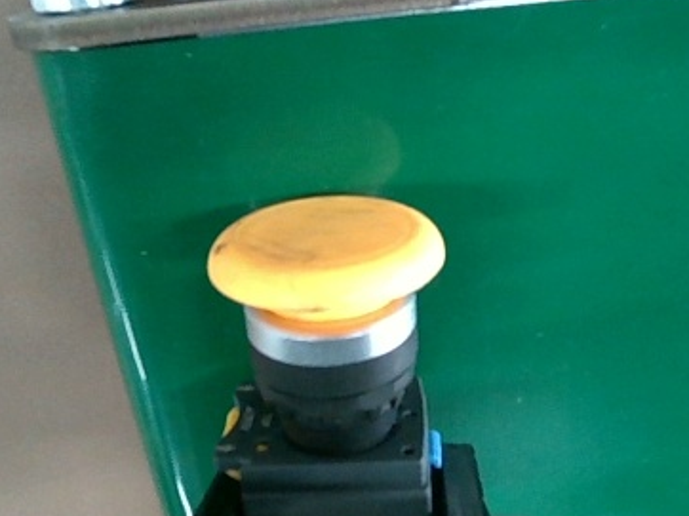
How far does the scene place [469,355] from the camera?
0.533 ft

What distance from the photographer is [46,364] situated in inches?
9.19

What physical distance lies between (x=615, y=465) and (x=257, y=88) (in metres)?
0.124

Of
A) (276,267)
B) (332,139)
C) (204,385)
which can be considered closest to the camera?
(276,267)

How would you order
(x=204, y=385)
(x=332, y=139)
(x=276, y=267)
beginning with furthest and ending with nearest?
(x=204, y=385) > (x=332, y=139) > (x=276, y=267)

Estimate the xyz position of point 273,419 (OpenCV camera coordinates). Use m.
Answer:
(-0.013, 0.029, 0.137)

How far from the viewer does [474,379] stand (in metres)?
0.165

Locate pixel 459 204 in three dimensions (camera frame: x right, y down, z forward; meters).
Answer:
(0.023, -0.011, 0.147)

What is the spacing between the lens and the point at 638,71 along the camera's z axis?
137 mm

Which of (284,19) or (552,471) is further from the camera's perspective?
(552,471)

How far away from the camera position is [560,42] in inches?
5.25

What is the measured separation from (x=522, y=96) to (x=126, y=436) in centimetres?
17.6

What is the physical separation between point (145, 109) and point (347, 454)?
0.071 m

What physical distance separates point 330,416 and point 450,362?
0.047 m

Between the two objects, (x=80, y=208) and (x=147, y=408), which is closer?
(x=80, y=208)

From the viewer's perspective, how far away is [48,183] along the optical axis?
20.8cm

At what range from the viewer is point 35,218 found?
0.212m

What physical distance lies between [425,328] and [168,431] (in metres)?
0.061

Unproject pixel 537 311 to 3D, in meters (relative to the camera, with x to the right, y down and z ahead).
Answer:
(0.042, 0.012, 0.159)

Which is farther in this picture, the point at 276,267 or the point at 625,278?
the point at 625,278

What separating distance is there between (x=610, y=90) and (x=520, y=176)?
0.079 feet

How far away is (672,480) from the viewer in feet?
0.599

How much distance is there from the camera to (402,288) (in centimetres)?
11.8
